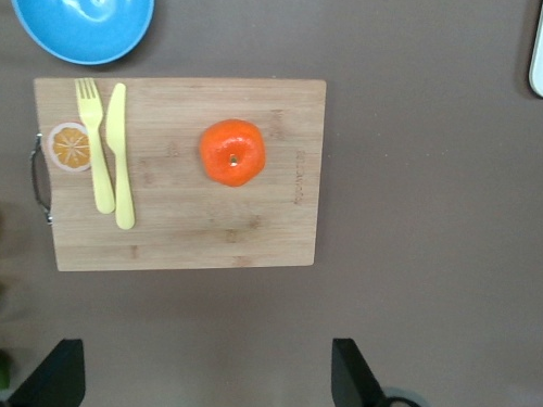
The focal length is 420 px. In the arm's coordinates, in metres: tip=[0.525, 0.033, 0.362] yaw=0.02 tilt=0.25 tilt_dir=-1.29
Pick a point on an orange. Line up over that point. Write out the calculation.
Orange: at (230, 147)
Going straight down, the gripper lands at: (206, 157)
Gap right in the picture ≈ 0.025 m
Gap up in the picture ≈ 0.011 m
Picture right, in the arm's axes = (cos(yaw), sin(yaw)) = (cos(0.02), sin(0.02)) = (1.000, 0.020)
Picture up, in the arm's axes = (-sin(yaw), cos(yaw)) = (-0.020, 1.000)
Move = gap right × picture right + gap up × picture up = 0.025 × (1.000, 0.020) + 0.011 × (-0.020, 1.000) = (0.025, 0.011) m
Goal = tip + move = (0.525, 0.033) + (0.025, 0.011) = (0.550, 0.044) m
Distance to move = √(0.025² + 0.011²) = 0.027 m
Lined up before moving (within 0.02 m)? 0.027 ≥ 0.02, so no
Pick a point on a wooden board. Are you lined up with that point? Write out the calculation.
Wooden board: at (194, 221)
Going straight down, the gripper lands at: (206, 157)
Gap right in the picture ≈ -0.019 m
Gap up in the picture ≈ -0.094 m
Picture right, in the arm's axes = (cos(yaw), sin(yaw)) = (cos(0.02), sin(0.02)) = (1.000, 0.020)
Picture up, in the arm's axes = (-sin(yaw), cos(yaw)) = (-0.020, 1.000)
Move = gap right × picture right + gap up × picture up = -0.019 × (1.000, 0.020) + (-0.094) × (-0.020, 1.000) = (-0.017, -0.094) m
Goal = tip + move = (0.525, 0.033) + (-0.017, -0.094) = (0.508, -0.061) m
Distance to move = √((-0.017)² + (-0.094)²) = 0.096 m
Lined up (within 0.02 m)? 0.096 ≥ 0.02, so no
